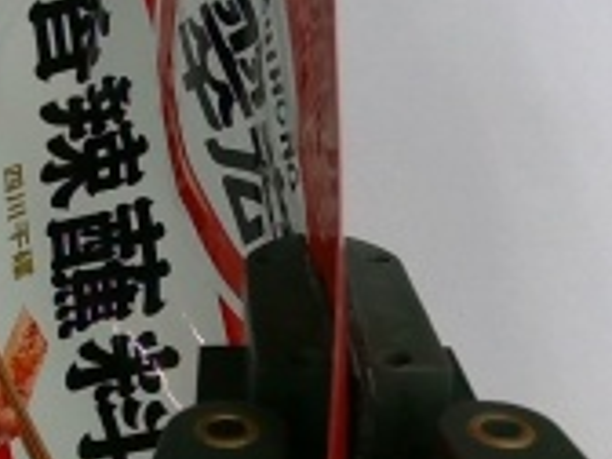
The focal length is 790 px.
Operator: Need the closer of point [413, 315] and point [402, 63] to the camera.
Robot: Point [413, 315]
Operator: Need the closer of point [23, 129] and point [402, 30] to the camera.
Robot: Point [23, 129]
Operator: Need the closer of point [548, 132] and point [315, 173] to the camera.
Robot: Point [315, 173]
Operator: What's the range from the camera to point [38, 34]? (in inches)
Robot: 7.1 inches
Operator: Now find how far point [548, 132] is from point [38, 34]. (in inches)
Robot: 8.1 inches
